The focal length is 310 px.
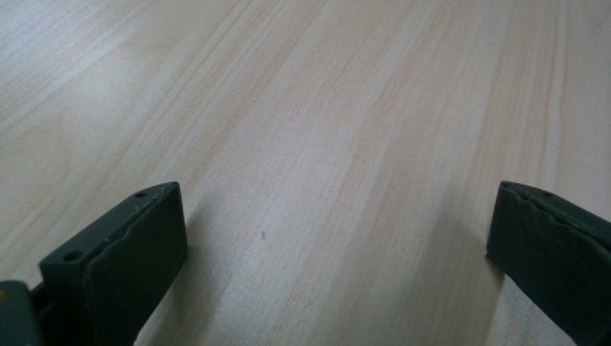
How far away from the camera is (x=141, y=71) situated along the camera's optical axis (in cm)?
13.1

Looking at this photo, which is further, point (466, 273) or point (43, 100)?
point (43, 100)

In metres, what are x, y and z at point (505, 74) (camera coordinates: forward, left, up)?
(0.131, -0.084, 0.042)

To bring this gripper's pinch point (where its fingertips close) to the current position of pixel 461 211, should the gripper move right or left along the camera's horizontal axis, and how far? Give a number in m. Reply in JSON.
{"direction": "right", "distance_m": 0.043}

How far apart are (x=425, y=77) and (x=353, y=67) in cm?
3.0

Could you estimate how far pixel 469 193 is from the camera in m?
0.108

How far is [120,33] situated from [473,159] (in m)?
0.158

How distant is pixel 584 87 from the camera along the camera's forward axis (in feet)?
0.421

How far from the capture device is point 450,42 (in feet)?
0.454

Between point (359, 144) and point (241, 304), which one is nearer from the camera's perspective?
point (241, 304)

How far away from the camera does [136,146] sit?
11.5cm

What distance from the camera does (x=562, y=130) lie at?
0.119 m

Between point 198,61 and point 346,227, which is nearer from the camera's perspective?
point 346,227

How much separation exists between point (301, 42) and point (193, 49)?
1.87 inches

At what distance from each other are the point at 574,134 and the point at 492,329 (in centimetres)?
8.2

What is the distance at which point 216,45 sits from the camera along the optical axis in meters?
0.138

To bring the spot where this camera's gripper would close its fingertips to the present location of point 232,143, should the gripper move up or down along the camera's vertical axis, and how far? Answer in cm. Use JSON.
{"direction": "up", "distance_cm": 1.8}

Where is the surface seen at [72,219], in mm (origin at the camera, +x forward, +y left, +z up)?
(103, 77, -15)

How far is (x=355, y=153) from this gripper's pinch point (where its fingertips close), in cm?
1.7

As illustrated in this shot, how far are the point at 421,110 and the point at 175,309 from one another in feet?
0.362

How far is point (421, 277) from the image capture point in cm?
9.6

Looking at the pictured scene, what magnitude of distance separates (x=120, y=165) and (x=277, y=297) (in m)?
0.073

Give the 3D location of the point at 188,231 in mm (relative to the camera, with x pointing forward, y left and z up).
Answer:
(101, 38, -19)

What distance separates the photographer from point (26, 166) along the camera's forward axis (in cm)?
11.1

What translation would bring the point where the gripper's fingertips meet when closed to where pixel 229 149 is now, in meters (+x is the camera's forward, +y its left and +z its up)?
(0.001, 0.037, 0.016)
